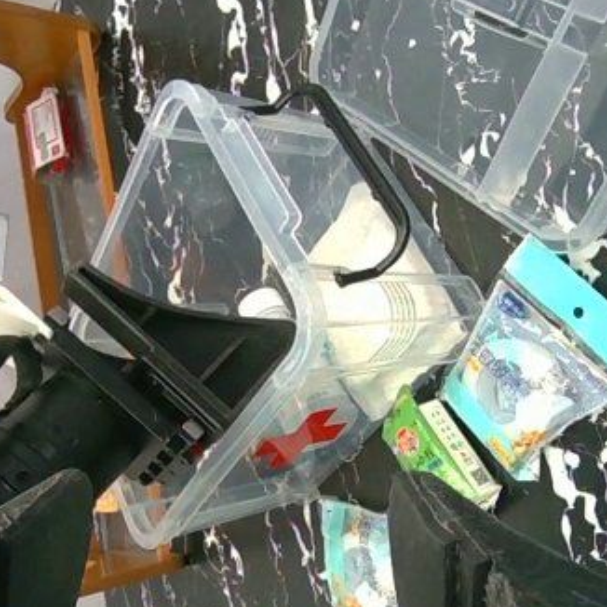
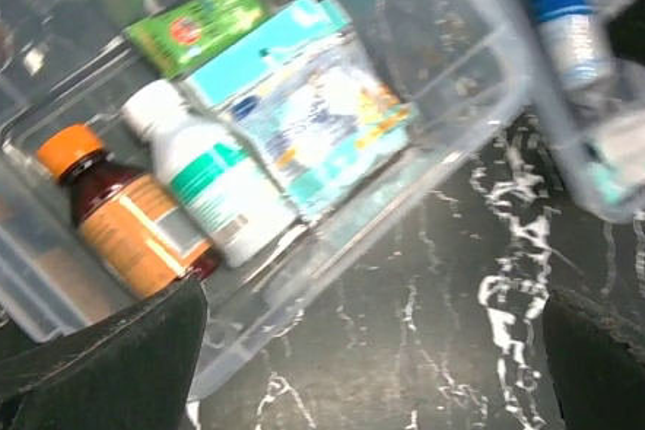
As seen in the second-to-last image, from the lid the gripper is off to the left.
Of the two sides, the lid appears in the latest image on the left.
